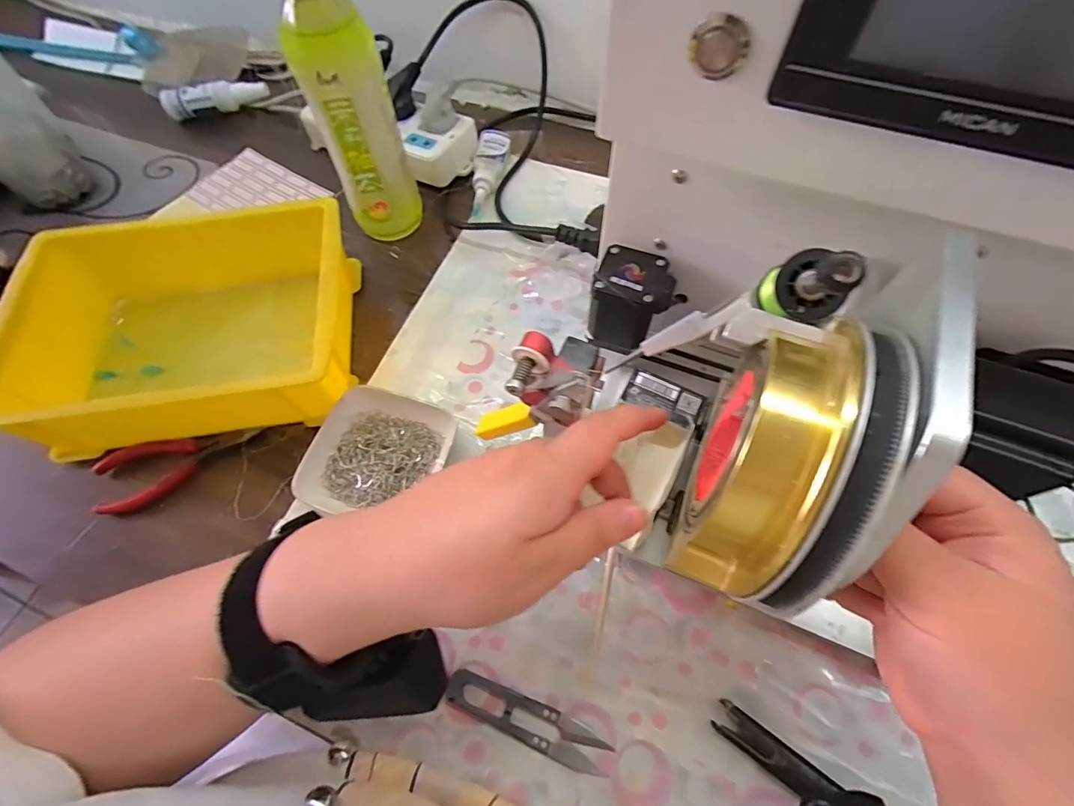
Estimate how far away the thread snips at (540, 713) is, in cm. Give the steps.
Opposite edges: (446, 691), (603, 772)
True span ≈ 10.5 cm
Apparent span = sqrt((603 - 446)^2 + (772 - 691)^2) = 177 px
Focal length ≈ 470 px
Depth = focal length * true span / apparent span = 470 * 10.5 / 177 = 27.9 cm
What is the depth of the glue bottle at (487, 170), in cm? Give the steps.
Opposite edges: (497, 130), (476, 222)
True span ≈ 9.9 cm
Apparent span = sqrt((497 - 476)^2 + (222 - 130)^2) = 94 px
Depth = focal length * true span / apparent span = 470 * 9.9 / 94 = 49.5 cm
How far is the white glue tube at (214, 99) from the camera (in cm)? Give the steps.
Opposite edges: (162, 107), (269, 90)
True span ≈ 12.9 cm
Apparent span = sqrt((269 - 162)^2 + (107 - 90)^2) = 108 px
Depth = focal length * true span / apparent span = 470 * 12.9 / 108 = 56.1 cm
